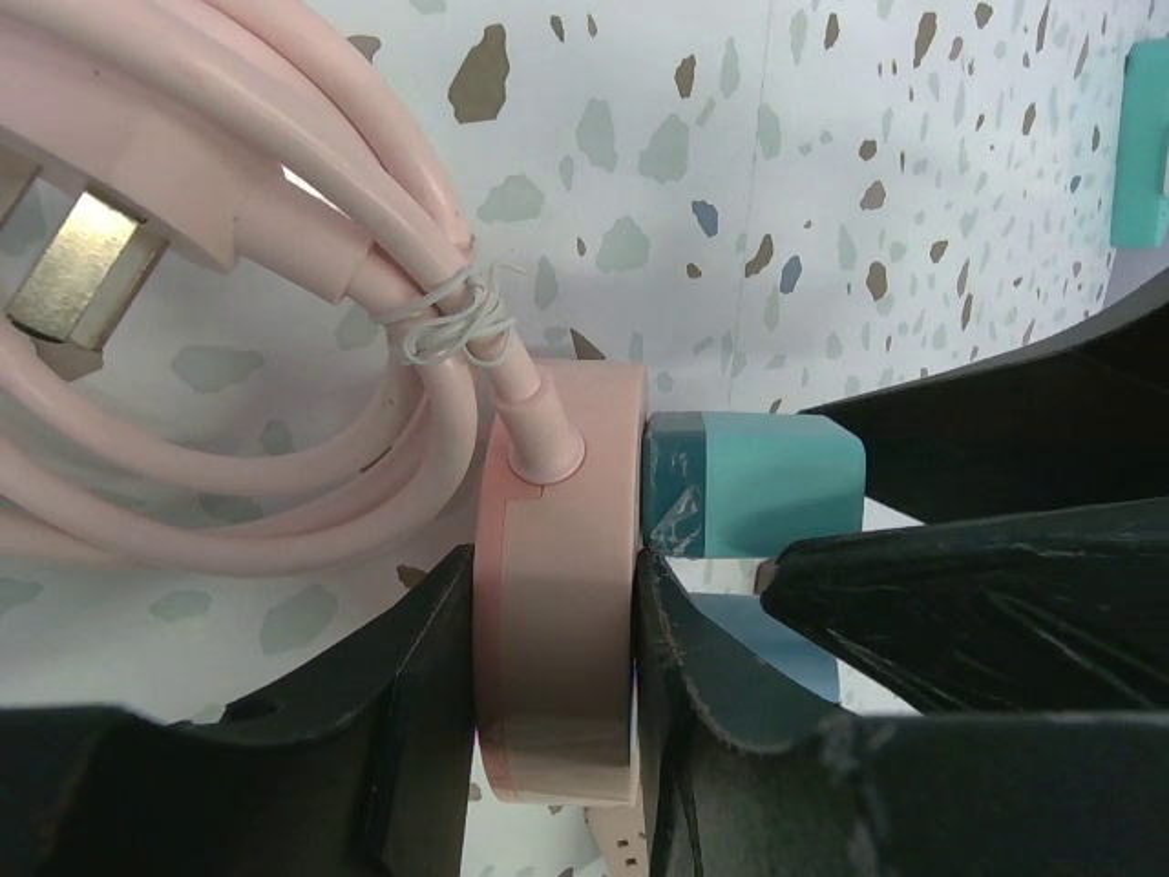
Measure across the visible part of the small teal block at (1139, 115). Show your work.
Physical span ≈ 14.6 cm
Endpoints: (1139, 42), (1139, 247)
Apparent span = 247 - 42 = 205 px
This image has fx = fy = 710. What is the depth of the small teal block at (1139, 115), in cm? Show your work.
Distance from the camera = focal length × physical span / apparent span = 710 × 14.6 / 205 = 50.6 cm
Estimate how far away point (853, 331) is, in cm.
31.9
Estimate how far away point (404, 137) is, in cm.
9.2
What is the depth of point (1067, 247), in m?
0.49
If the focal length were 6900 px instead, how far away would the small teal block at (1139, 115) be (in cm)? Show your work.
Distance from the camera = focal length × physical span / apparent span = 6900 × 14.6 / 205 = 491.4 cm
